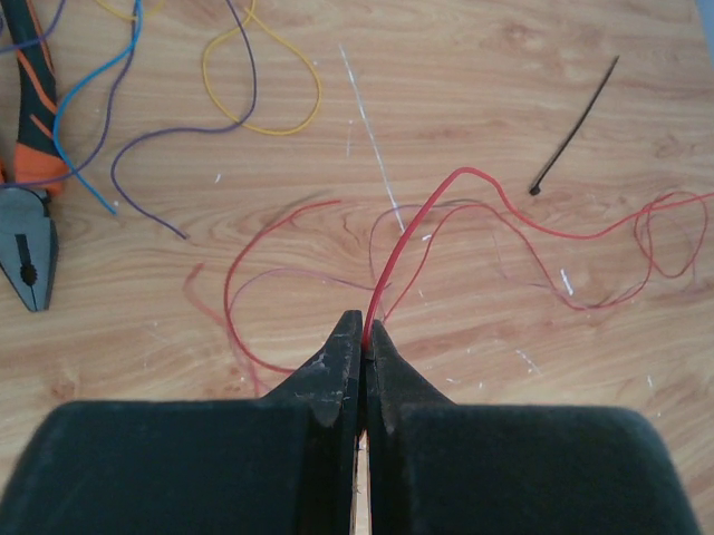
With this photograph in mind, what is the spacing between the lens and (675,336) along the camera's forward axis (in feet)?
1.527

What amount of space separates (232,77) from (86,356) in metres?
0.209

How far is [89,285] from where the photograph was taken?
254mm

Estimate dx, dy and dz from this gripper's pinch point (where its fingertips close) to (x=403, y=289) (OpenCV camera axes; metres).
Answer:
(0.031, -0.005, 0.189)

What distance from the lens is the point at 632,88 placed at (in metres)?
0.508

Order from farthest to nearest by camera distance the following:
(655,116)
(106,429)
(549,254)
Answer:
(655,116) > (549,254) > (106,429)

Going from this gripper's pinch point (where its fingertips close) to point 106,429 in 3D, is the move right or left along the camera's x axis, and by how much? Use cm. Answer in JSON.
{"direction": "left", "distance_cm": 1.9}

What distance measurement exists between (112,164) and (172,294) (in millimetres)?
90

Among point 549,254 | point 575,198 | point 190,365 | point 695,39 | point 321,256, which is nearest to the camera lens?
point 190,365

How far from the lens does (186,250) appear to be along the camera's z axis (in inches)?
10.99

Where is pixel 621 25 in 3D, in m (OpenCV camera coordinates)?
(0.313, -0.299, 0.521)

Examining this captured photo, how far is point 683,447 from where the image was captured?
0.442 metres

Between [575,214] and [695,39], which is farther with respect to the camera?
[695,39]

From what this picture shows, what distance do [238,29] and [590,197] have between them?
1.198ft

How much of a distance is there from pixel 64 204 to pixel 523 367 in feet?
1.176

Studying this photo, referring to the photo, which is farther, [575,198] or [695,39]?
[695,39]

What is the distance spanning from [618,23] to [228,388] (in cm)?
59.5

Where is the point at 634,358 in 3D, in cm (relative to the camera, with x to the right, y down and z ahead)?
(27.1, 8.7, 43.3)

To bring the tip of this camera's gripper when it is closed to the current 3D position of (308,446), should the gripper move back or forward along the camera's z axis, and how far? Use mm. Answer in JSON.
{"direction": "back", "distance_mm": 111}

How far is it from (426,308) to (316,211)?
0.375 feet

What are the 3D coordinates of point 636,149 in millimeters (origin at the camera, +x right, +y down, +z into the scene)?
(311, -139, 492)

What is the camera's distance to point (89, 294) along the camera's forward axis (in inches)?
9.96

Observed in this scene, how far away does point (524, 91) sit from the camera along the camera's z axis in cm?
43.2

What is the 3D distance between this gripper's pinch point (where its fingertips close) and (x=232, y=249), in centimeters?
17.0

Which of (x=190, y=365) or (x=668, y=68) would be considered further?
(x=668, y=68)

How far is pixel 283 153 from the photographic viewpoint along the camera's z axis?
0.317 m

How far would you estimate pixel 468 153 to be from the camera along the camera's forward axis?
0.389 m
